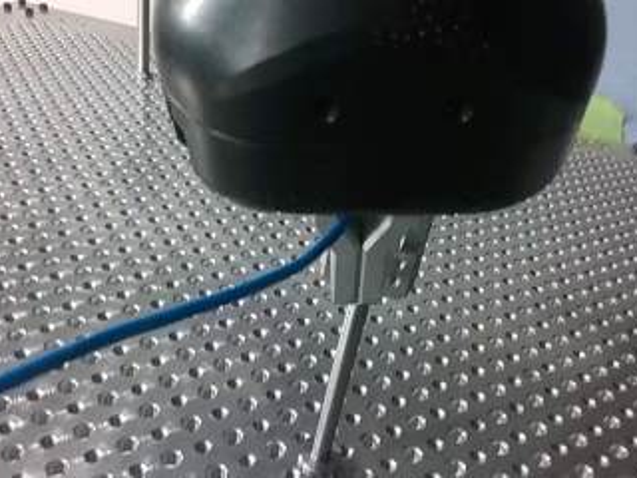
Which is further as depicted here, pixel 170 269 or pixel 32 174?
pixel 32 174

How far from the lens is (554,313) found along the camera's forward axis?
0.39 metres

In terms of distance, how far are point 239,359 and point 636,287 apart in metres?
0.30

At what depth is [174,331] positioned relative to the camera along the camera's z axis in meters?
0.32

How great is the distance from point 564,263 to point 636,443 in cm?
16.6

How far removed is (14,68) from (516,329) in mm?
522

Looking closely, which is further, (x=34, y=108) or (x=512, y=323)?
(x=34, y=108)

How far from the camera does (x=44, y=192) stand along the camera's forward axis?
1.358ft

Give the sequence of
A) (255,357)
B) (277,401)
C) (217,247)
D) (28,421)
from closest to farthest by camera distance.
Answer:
(28,421)
(277,401)
(255,357)
(217,247)

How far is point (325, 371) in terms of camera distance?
1.022 feet

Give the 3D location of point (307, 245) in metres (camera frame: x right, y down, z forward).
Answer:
(-0.007, 0.005, 0.411)

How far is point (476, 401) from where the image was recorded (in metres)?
0.32

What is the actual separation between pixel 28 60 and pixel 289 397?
0.50 m

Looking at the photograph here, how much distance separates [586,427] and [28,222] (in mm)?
344

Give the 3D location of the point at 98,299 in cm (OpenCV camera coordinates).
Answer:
(-12.2, 3.4, 33.3)

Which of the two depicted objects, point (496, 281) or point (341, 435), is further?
point (496, 281)

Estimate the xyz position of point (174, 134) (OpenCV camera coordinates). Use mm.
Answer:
(-125, -90, 527)

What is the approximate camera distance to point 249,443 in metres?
0.27

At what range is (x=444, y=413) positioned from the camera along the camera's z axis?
0.990ft

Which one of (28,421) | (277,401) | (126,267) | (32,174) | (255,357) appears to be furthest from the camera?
(32,174)

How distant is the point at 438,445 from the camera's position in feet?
0.94

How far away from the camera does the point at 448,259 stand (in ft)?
1.40

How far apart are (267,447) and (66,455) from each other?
0.275 feet
